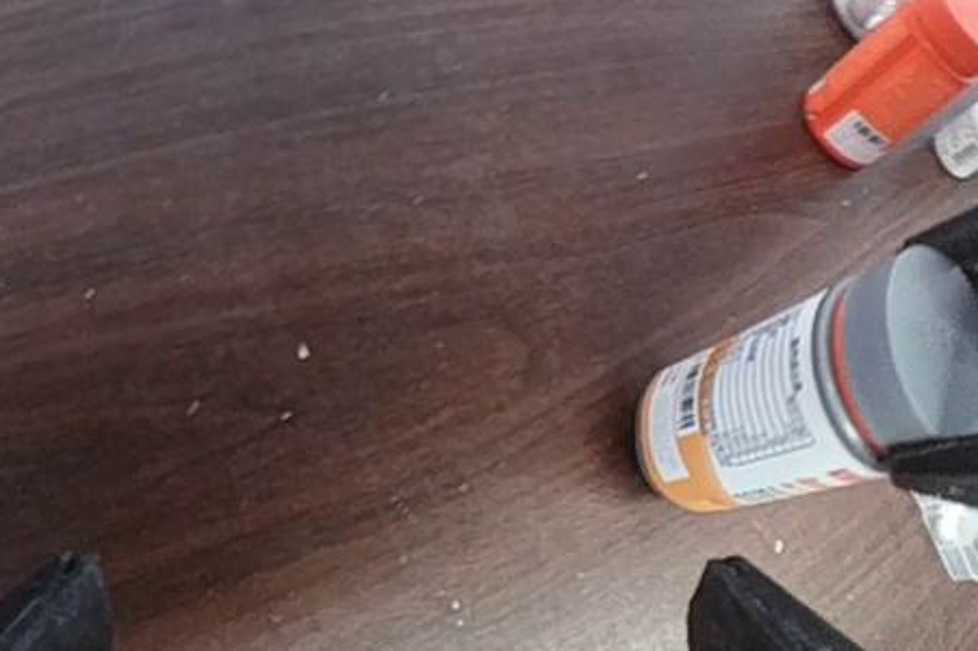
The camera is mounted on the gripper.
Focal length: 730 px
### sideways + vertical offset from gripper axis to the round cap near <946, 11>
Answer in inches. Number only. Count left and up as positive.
[-9, 3]

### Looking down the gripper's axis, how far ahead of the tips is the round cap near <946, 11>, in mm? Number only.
206

